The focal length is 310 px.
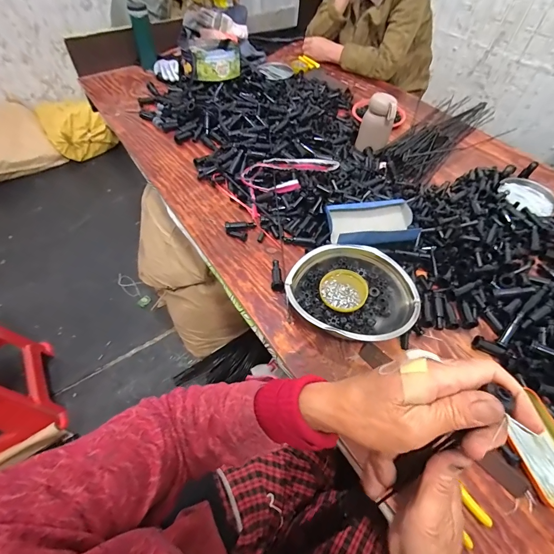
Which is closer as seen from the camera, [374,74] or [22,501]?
[22,501]

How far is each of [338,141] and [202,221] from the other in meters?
0.468

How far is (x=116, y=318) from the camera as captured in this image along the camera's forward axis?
4.762 feet

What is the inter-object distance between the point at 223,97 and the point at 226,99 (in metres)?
0.018

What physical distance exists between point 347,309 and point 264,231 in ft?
0.836

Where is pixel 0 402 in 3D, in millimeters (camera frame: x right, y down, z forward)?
(-845, 384, 952)

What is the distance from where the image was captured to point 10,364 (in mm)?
1405

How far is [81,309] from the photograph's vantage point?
1482 mm

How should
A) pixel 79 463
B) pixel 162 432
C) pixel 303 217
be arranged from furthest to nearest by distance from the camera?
pixel 303 217, pixel 162 432, pixel 79 463

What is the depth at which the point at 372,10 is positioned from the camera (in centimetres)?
117.7

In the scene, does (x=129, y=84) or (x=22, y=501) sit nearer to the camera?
(x=22, y=501)

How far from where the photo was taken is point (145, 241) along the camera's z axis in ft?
3.744

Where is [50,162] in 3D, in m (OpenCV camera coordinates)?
(-1.617, -0.819, 2.224)

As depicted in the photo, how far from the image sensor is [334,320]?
544 mm

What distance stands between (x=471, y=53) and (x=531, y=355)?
6.390 feet

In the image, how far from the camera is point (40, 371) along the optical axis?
1240mm

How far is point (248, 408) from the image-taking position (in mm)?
284

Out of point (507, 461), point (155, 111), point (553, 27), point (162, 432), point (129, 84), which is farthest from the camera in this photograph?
point (553, 27)

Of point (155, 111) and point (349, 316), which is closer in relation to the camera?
point (349, 316)

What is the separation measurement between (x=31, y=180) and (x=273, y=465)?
2.449 meters

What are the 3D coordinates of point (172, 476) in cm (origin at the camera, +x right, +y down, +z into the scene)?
(-9.9, 18.9, 29.5)

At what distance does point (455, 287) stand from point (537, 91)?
1.631 m

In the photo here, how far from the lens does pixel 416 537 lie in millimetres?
231
